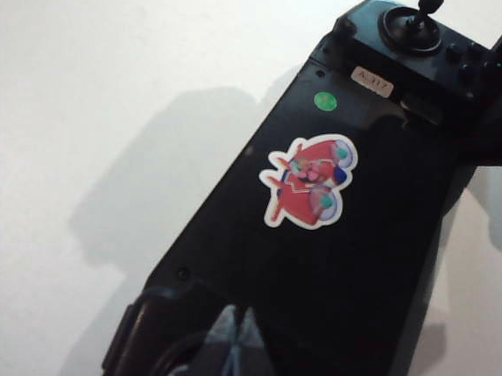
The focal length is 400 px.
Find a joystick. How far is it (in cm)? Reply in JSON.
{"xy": [406, 27], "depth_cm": 18.7}
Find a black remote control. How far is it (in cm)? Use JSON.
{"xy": [315, 233], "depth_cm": 14.3}
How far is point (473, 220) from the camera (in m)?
0.202
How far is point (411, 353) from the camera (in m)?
0.164
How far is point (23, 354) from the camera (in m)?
0.127
